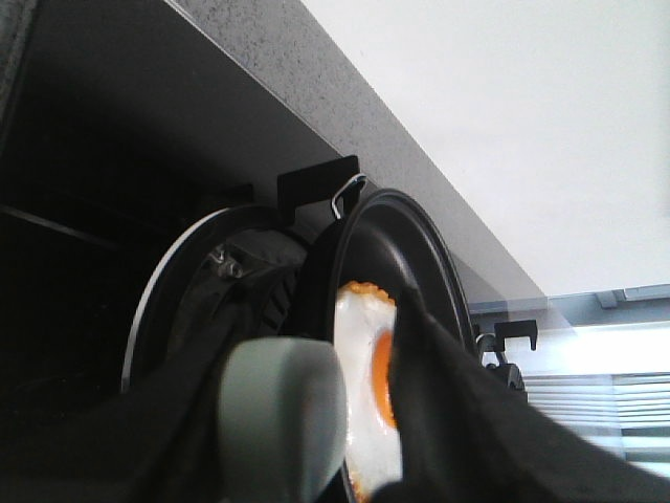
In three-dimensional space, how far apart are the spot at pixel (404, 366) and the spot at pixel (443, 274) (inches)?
7.2 in
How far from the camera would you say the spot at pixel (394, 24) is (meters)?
0.403 m
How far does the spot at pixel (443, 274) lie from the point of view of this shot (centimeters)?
29.3 cm
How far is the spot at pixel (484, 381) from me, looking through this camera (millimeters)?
89 mm
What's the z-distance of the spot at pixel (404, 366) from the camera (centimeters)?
11.5 cm
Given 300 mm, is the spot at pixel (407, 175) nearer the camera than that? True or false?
false
